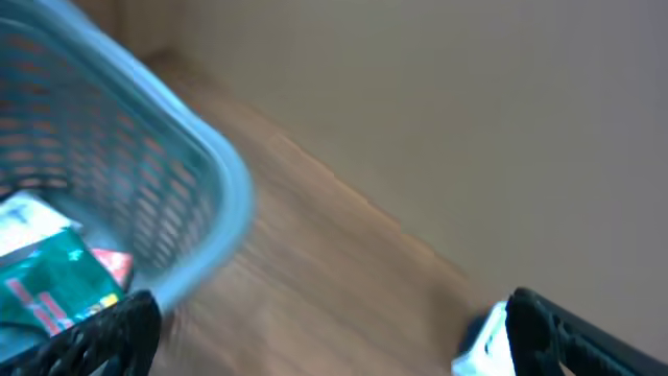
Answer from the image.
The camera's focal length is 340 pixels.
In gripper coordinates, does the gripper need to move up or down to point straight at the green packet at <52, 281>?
down
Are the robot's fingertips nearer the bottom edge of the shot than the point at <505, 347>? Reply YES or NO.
NO
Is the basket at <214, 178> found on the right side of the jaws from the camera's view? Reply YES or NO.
NO
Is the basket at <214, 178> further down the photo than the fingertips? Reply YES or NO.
NO
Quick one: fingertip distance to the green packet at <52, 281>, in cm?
37.6
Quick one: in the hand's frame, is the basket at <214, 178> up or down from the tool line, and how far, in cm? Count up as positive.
-3.1
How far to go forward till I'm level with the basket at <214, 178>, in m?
0.158
